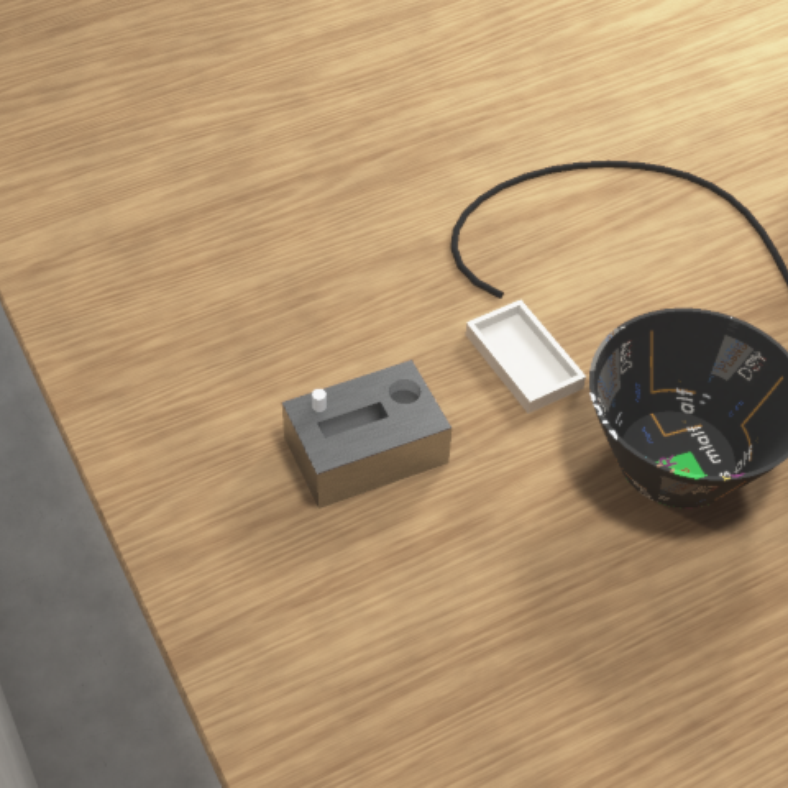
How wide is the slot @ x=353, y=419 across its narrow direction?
~1.6 cm
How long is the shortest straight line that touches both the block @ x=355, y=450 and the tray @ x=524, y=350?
~7.4 cm
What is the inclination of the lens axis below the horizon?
~52°
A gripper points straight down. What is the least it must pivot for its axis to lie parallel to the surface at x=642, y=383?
~22°
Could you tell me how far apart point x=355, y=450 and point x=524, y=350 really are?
~19.8 cm
